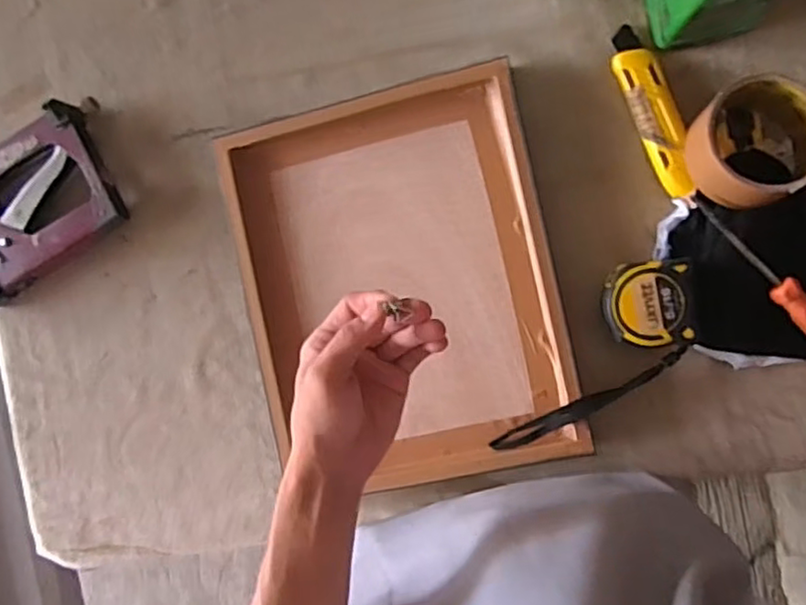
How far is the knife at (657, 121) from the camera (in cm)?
51.7
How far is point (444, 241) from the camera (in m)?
0.53
